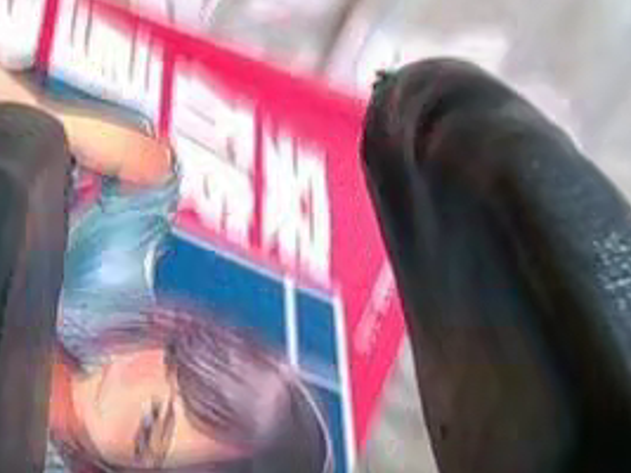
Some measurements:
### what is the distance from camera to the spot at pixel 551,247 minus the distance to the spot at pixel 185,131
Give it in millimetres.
-157 millimeters

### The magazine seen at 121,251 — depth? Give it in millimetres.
205 millimeters

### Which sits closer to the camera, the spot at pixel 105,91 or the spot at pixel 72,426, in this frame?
The spot at pixel 72,426

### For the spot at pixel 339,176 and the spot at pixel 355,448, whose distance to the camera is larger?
The spot at pixel 339,176

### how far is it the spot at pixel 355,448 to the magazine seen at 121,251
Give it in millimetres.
65 millimeters

